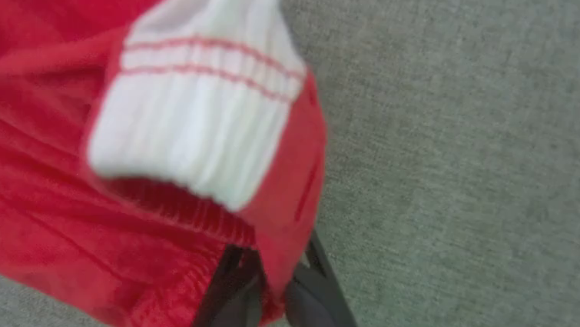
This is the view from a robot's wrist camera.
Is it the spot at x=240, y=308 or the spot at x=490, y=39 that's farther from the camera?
The spot at x=490, y=39.
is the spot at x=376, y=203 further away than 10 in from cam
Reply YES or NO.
NO.
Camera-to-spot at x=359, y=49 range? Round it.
5 in.
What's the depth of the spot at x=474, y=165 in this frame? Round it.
5 in.
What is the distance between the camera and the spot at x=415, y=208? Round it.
5 in.
